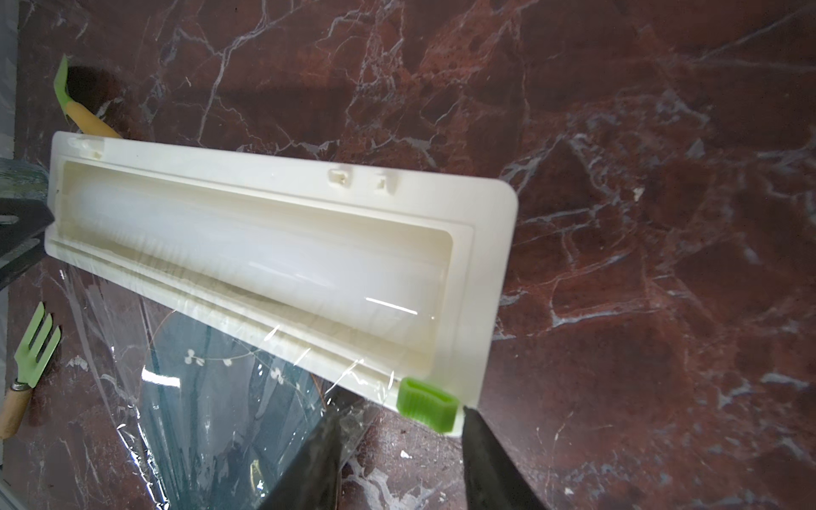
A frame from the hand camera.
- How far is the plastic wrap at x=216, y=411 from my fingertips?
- 25.2 centimeters
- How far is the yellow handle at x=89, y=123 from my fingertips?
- 42.3 centimeters
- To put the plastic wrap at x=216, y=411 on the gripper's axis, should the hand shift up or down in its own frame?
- down
